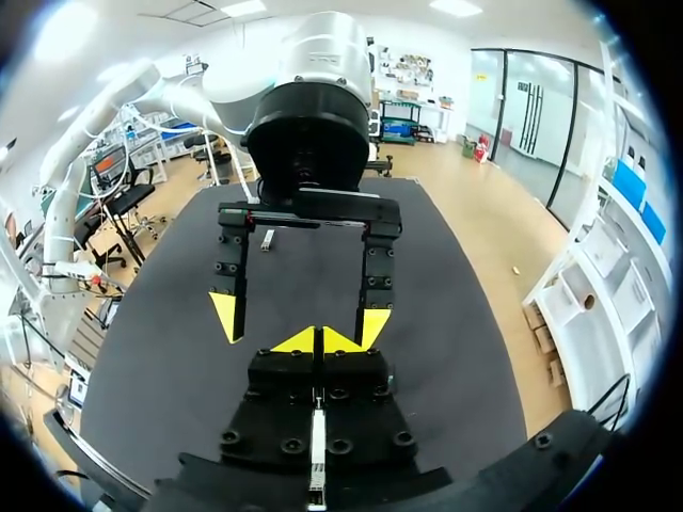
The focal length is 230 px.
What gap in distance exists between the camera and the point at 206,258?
15.38 inches

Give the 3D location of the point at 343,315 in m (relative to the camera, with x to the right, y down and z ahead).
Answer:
(0.022, 0.093, 0.303)

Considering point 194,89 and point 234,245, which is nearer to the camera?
point 234,245

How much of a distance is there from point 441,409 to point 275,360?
0.789 ft

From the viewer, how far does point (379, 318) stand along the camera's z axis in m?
0.145

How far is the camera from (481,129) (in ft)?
9.927

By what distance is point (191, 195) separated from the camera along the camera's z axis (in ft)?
7.550

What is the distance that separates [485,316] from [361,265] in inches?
8.90

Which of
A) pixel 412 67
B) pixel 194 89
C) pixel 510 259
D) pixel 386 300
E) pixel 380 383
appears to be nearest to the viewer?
pixel 380 383

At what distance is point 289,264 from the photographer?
378 millimetres

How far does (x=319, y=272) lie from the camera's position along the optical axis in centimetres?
36.2

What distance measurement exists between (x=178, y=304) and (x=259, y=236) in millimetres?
207

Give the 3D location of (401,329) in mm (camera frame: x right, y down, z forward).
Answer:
(101, 110, 281)

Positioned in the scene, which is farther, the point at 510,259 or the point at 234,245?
the point at 510,259

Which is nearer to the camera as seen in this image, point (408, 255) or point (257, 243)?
point (408, 255)

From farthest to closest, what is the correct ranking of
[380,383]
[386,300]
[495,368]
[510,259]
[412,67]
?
[412,67] > [510,259] > [495,368] > [386,300] > [380,383]

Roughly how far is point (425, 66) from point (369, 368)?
14.148ft

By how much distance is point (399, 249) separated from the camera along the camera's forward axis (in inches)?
15.68

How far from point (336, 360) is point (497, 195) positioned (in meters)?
2.896

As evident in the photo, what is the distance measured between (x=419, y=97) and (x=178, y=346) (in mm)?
4281

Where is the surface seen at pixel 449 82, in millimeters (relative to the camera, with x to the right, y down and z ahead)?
(2185, -2960, 2750)

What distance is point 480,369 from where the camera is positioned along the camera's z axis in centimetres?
21.7

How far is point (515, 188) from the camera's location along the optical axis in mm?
2259
